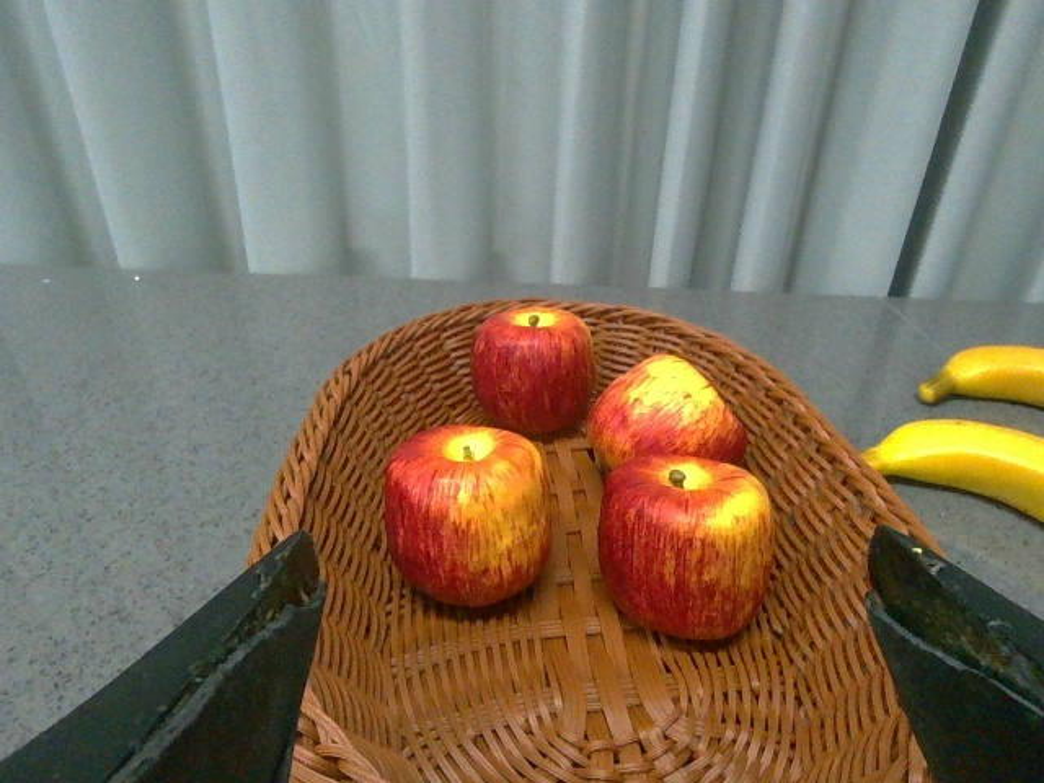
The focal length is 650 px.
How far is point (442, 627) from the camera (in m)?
0.260
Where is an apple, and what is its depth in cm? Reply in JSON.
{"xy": [687, 537], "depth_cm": 22.6}
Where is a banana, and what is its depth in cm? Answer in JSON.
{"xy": [981, 457], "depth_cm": 35.6}
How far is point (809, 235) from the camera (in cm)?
65.9
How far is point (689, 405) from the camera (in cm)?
29.0
